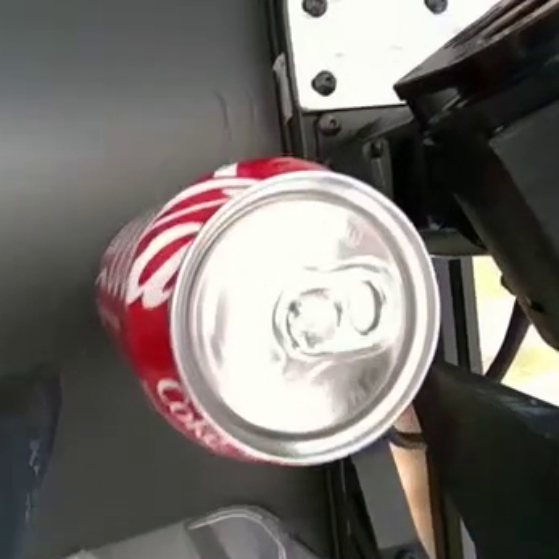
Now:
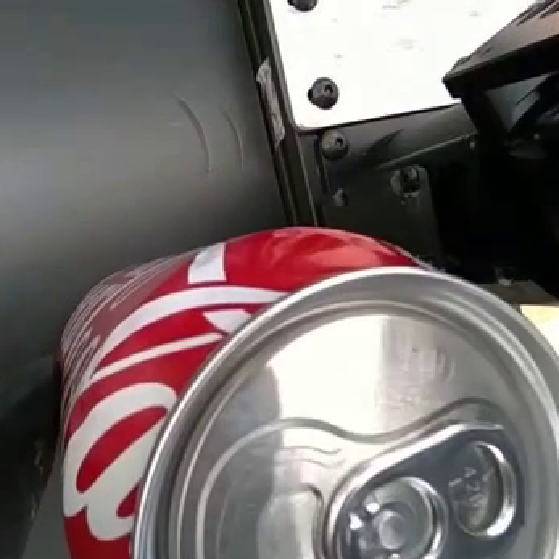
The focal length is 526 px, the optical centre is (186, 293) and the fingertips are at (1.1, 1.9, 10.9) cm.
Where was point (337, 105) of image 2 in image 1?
[334, 93]
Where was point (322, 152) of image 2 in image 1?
[319, 129]
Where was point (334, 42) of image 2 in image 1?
[337, 43]
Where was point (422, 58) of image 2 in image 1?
[403, 61]
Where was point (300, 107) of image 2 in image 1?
[305, 92]
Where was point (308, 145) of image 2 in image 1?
[309, 123]
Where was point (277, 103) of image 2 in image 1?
[288, 89]
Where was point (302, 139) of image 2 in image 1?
[304, 118]
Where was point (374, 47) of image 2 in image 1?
[369, 49]
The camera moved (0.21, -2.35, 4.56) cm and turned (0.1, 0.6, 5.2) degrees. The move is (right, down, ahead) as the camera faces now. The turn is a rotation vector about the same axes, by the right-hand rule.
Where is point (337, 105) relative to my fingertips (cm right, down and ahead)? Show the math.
Match in image 1: (334, 93)
Lens distortion: small
Corrected for the turn = (334, 93) rotated by (-0.1, -0.6, -5.2) degrees = (309, 82)
Parallax in x = 309 - 337 = -28 px
Pixels from centre = 309 - 186 = 123 px
Depth = (focal length × move right - pixels from centre × move ahead) / parallax = (526 × 0.21 - 123 × 4.56) / (-28) = (110.46 - 560.88) / (-28) = -450.42 / (-28) = 16.1 cm
Right of the camera = (x - centre x) × depth / focal length = (337 - 186) × 16.1 / 526 = 4.6 cm
Down from the camera = (y - centre y) × depth / focal length = (105 - 293) × 16.1 / 526 = -5.8 cm
From the fingertips = (right, down, depth) - fingertips = (4.6, -5.8, 16.1) - (1.1, 1.9, 10.9) = (3.5, -7.7, 5.2) cm
If I closed now, would that point be between the fingertips? no
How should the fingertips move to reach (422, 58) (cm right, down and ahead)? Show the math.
Match in image 1: (403, 61)
Lens distortion: small
Corrected for the turn = (403, 61) rotated by (-0.1, -0.6, -5.2) degrees = (375, 45)
Parallax in x = 375 - 422 = -47 px
Pixels from centre = 375 - 186 = 189 px
Depth = (focal length × move right - pixels from centre × move ahead) / parallax = (526 × 0.21 - 189 × 4.56) / (-47) = (110.46 - 861.84) / (-47) = -751.38 / (-47) = 16.0 cm
Right of the camera = (x - centre x) × depth / focal length = (422 - 186) × 16.0 / 526 = 7.2 cm
Down from the camera = (y - centre y) × depth / focal length = (58 - 293) × 16.0 / 526 = -7.1 cm
From the fingertips = (right, down, depth) - fingertips = (7.2, -7.1, 16.0) - (1.1, 1.9, 10.9) = (6.1, -9.0, 5.1) cm
If I closed now, would that point be between the fingertips? no
